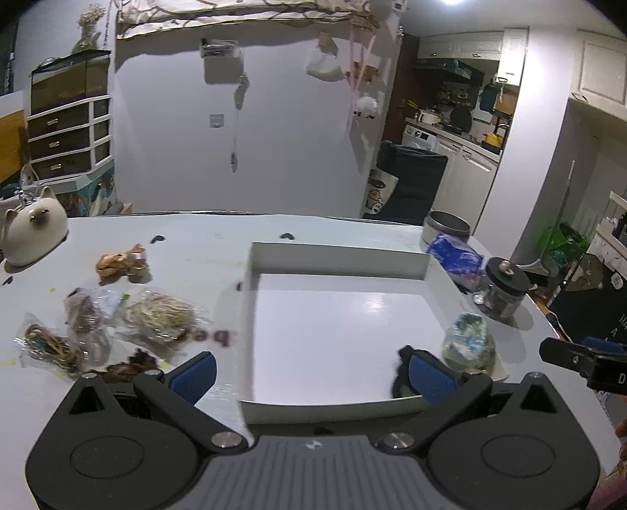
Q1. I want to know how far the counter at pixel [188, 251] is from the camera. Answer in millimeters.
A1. 487 mm

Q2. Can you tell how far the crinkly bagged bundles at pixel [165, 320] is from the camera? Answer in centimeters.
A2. 31.9 cm

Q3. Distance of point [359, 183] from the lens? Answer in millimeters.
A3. 1239 mm

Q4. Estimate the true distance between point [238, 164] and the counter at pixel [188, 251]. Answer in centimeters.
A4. 76.0 cm

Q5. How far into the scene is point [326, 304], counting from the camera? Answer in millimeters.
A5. 427 mm

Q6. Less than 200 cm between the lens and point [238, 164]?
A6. yes

